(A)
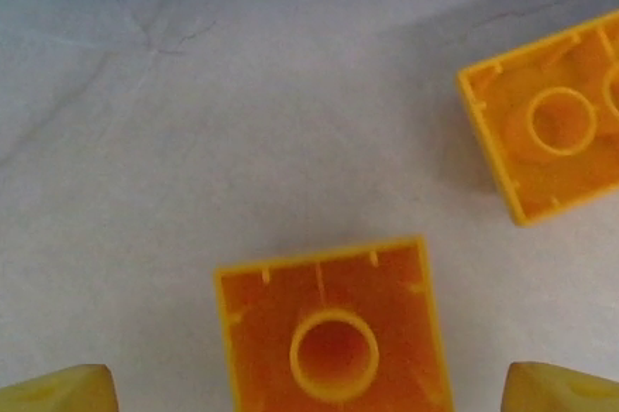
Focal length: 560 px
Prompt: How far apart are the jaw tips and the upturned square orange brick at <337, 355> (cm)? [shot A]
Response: ~1.1 centimetres.

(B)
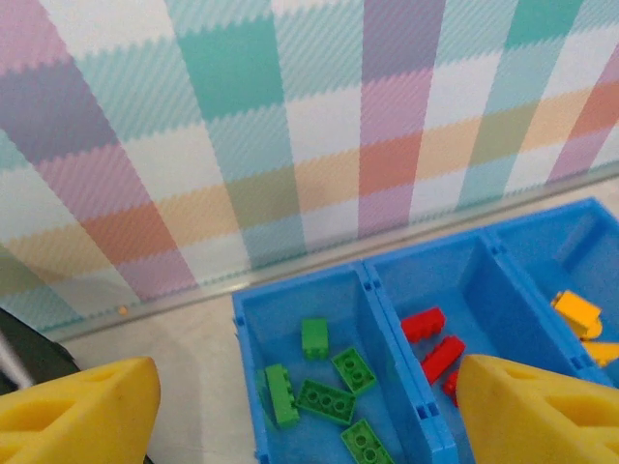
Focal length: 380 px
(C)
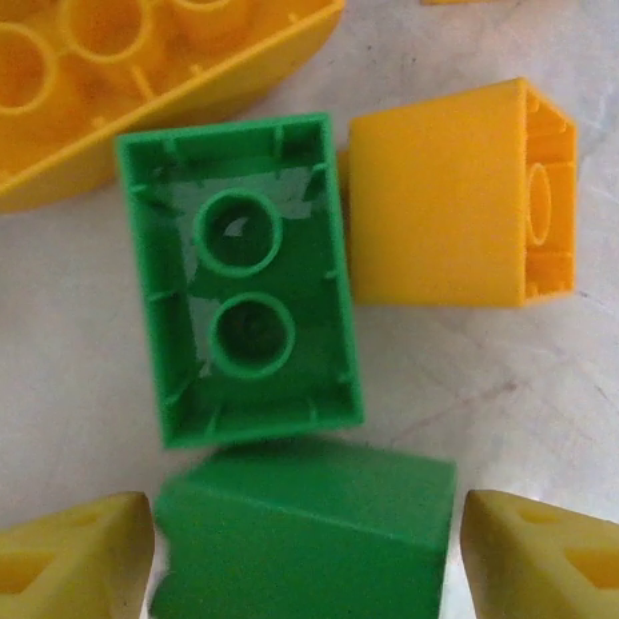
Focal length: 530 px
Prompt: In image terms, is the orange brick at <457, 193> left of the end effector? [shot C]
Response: No.

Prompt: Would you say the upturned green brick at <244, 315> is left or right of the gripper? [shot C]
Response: Left.

